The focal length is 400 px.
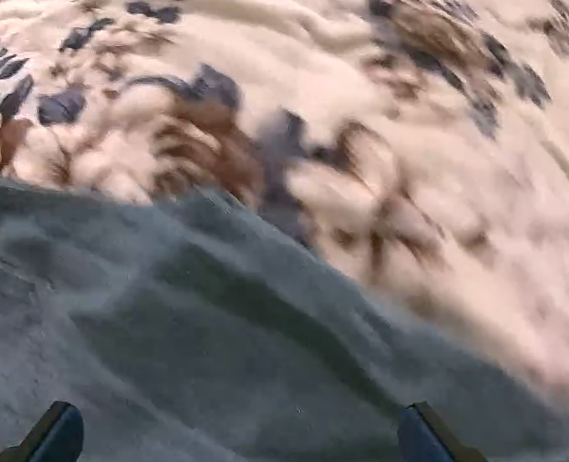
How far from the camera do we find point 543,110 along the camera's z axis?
30.7cm

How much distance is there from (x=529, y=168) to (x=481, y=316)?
14.0 centimetres

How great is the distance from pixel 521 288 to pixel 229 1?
1.058 feet

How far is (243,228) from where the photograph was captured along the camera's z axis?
0.706 ft

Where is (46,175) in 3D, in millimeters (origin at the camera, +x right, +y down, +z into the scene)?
(-155, -43, 228)

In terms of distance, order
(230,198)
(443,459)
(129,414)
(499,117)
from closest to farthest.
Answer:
(443,459)
(129,414)
(230,198)
(499,117)

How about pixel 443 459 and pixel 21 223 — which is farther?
pixel 21 223

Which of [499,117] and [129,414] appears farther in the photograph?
[499,117]

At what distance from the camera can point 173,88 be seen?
263mm

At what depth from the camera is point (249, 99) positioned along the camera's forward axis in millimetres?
263

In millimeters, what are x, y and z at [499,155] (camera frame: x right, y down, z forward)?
(167, -63, 272)

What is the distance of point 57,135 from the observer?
0.794 feet

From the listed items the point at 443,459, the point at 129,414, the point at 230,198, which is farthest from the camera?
the point at 230,198

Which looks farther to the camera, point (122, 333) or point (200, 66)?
point (200, 66)

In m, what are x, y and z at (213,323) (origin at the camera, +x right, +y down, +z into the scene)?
(-0.036, 0.047, 0.195)

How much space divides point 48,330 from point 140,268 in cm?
6.4

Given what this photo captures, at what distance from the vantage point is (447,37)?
323 millimetres

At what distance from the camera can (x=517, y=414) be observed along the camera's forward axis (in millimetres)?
184

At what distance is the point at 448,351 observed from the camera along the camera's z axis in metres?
0.194

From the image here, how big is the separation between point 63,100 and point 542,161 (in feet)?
1.254

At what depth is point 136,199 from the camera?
0.225m

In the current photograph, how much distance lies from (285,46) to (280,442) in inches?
10.83

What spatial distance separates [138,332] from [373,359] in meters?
0.122
